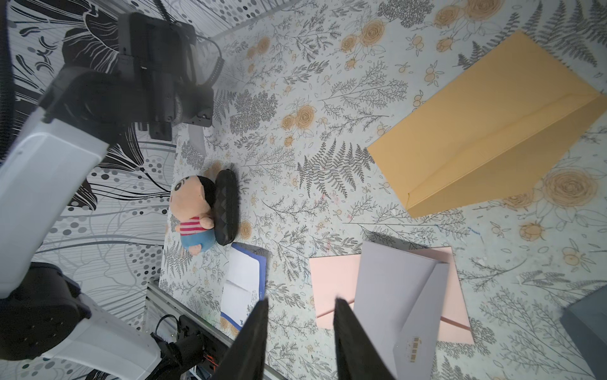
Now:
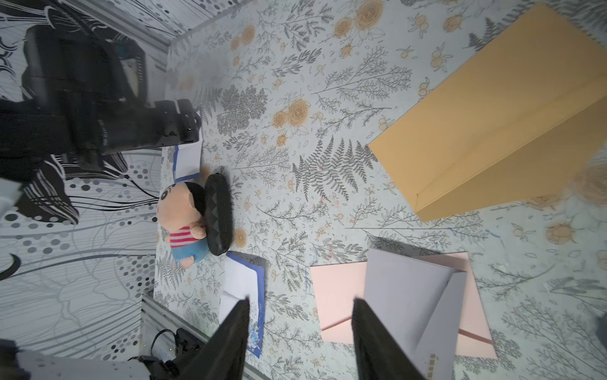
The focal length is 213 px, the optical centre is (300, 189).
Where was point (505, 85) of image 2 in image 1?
[488, 100]
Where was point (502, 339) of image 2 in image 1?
[479, 327]
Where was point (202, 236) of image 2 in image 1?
[210, 226]
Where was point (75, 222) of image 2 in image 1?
[93, 208]
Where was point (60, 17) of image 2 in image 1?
[96, 22]
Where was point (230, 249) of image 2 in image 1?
[236, 240]
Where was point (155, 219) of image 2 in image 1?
[164, 212]
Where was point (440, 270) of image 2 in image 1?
[425, 261]
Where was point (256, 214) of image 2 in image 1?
[262, 208]
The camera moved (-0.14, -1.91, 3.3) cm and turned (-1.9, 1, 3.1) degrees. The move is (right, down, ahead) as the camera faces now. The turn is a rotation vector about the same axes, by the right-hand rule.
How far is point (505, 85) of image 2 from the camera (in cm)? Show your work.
Same point in image 1: (488, 100)
Lens distortion: small, but non-square pixels can throw off triangulation
Estimated depth: about 23.8 cm
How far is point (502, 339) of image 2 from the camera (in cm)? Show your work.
Same point in image 1: (479, 327)
Lens distortion: small, but non-square pixels can throw off triangulation
Estimated depth: about 23.6 cm
